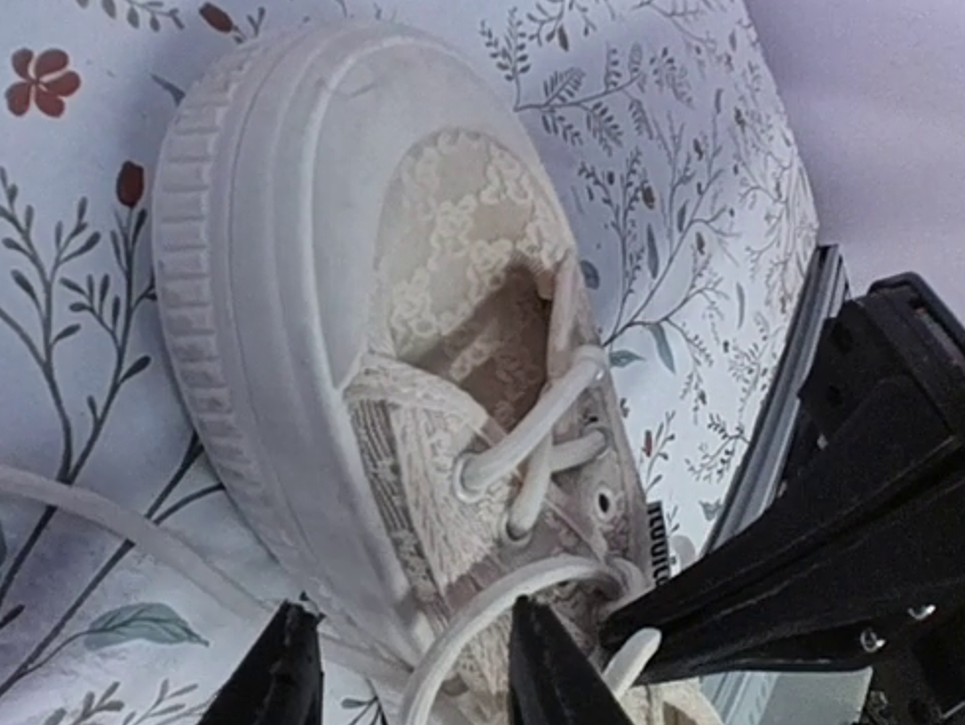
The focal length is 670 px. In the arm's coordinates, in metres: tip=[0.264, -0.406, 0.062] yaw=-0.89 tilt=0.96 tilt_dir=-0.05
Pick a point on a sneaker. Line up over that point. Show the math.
Sneaker: at (383, 339)
Where the gripper would land: (236, 571)
Offset right in the picture ≈ 0.002 m
Offset up in the picture ≈ 0.046 m
Picture right, in the arm's axes = (cos(yaw), sin(yaw)) = (cos(-0.89), sin(-0.89)) = (0.629, -0.777)
Picture up, in the arm's axes = (-sin(yaw), cos(yaw)) = (0.777, 0.629)
Move = offset right * picture right + offset up * picture up = 0.002 * (0.629, -0.777) + 0.046 * (0.777, 0.629) = (0.037, 0.027) m
Goal = tip + move = (0.264, -0.406) + (0.037, 0.027) = (0.301, -0.379) m
Distance to move = sqrt(0.037^2 + 0.027^2) = 0.046 m
Lined up to begin with (within 0.02 m)? 0.046 >= 0.02, so no
